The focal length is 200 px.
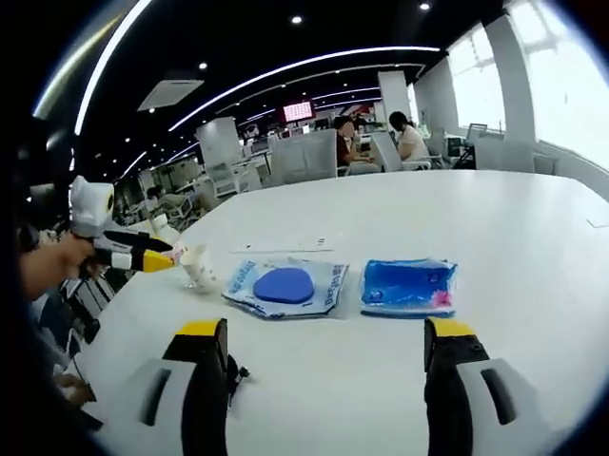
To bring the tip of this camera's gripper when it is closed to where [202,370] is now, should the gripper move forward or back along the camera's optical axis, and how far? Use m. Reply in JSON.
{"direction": "back", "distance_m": 0.075}

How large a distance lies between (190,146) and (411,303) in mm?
6750

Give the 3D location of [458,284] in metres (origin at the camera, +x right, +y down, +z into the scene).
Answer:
(0.219, 0.086, 0.264)

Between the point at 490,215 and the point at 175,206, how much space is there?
435.0 cm

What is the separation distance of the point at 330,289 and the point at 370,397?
17.4 cm

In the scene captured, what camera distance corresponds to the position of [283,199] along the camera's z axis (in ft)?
2.724

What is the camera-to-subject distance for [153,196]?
3.111m

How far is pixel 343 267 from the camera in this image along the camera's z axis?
1.116ft

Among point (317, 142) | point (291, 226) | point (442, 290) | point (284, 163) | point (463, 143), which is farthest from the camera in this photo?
point (463, 143)

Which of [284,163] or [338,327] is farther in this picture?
[284,163]

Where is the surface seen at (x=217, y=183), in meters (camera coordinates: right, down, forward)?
(-1.782, -0.804, 3.028)

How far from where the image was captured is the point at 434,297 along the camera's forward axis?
0.239 metres

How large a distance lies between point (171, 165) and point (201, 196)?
2.328 metres

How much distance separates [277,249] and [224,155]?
5603 mm

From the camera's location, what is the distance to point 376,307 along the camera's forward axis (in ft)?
0.836

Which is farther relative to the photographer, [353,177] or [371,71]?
[371,71]

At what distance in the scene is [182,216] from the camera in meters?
3.304

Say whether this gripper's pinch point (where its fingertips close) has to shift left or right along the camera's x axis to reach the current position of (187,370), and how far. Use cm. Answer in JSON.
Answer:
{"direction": "left", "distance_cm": 6.2}

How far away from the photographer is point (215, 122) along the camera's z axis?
15.049ft

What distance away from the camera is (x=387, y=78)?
4.124m

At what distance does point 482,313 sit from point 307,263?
12.51 inches

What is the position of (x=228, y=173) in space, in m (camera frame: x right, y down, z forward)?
(-1.552, -0.960, 2.995)

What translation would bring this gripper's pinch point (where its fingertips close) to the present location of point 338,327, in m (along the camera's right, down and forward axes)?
(0.011, 0.078, 0.129)

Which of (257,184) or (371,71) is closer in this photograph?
(257,184)

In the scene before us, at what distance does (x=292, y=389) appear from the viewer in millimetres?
181

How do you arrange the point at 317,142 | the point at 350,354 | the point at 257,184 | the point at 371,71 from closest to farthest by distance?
the point at 350,354 → the point at 317,142 → the point at 257,184 → the point at 371,71

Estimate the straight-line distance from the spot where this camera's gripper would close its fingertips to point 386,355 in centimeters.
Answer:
13.8
